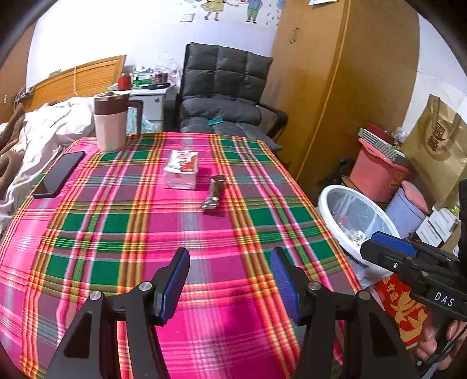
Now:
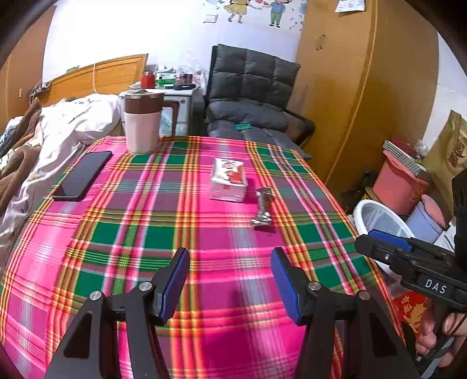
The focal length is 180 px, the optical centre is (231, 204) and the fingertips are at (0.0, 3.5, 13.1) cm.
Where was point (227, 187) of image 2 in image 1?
[178, 175]
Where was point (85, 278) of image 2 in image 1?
[55, 261]
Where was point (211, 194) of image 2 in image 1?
[165, 183]
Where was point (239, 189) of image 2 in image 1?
[190, 177]
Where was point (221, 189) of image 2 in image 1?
[173, 178]
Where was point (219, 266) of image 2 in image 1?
[165, 247]
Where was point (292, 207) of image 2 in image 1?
[247, 193]
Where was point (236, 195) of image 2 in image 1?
[188, 183]
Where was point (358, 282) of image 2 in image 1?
[317, 266]
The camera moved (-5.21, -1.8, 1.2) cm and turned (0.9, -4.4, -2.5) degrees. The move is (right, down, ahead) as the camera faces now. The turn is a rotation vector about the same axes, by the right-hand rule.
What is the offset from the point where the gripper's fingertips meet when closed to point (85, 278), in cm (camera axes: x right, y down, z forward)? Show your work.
Same point in image 1: (55, 261)
Lens distortion: too large to triangulate
Depth ≈ 13.4 cm
Right of the camera ≈ -15.9 cm
Down from the camera ≈ 8.1 cm
Offset = (right, down, depth) - fingertips = (-15.9, 8.1, 13.4) - (0.0, 3.5, 13.1) = (-15.9, 4.6, 0.3) cm
Between the fingers? no
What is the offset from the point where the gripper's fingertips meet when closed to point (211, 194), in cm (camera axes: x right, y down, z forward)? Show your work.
Same point in image 1: (165, 183)
Lens distortion: too large to triangulate
Depth ≈ 26.4 cm
Right of the camera = (x - centre x) * depth / focal length = (211 - 231) * 26.4 / 180 = -2.9 cm
Down from the camera = (y - centre y) * depth / focal length = (194 - 204) * 26.4 / 180 = -1.5 cm
Offset = (right, down, depth) - fingertips = (-2.9, -1.5, 26.4) - (0.0, 3.5, 13.1) = (-2.9, -5.0, 13.3) cm
Between the fingers? no
